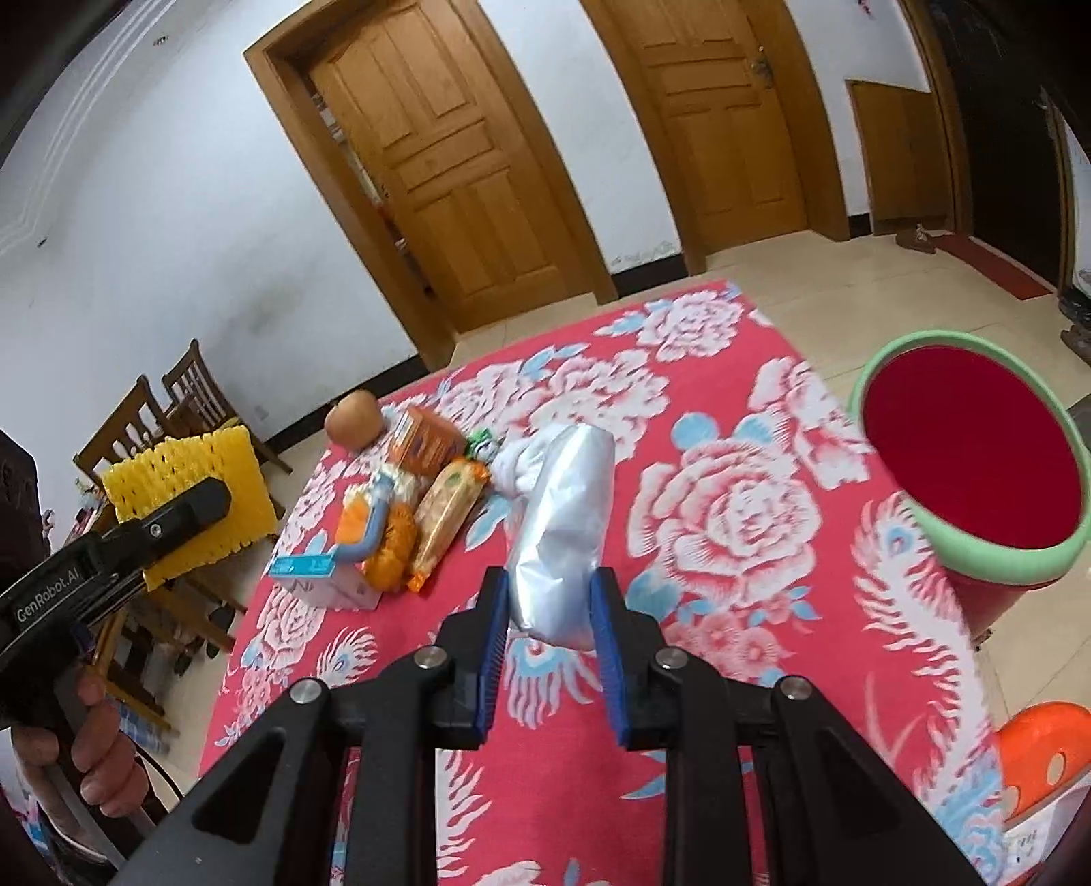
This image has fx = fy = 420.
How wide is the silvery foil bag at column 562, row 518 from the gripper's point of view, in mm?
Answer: Best guess: 27 millimetres.
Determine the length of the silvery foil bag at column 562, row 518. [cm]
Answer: Best guess, 6.8 centimetres.
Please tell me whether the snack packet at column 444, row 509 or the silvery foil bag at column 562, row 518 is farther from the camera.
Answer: The snack packet is further.
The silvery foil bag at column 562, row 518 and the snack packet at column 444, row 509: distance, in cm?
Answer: I'd say 17.5 centimetres.
